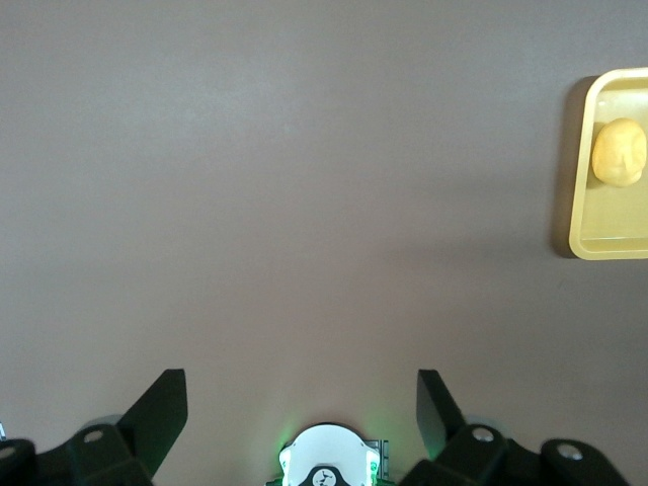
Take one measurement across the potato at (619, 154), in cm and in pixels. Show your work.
True size: about 9.1 cm
Edge pixels: (619, 118), (619, 186)
Size in pixels = 186 - 118 = 68 px
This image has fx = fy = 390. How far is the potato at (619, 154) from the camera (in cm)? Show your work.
Distance from the camera = focal length * true size / size in pixels = 390 * 9.1 / 68 = 52.2 cm
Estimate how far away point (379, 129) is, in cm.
56.6
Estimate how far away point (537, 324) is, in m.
0.626
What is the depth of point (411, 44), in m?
0.534
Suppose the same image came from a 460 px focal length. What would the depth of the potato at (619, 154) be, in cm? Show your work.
Distance from the camera = focal length * true size / size in pixels = 460 * 9.1 / 68 = 61.6 cm
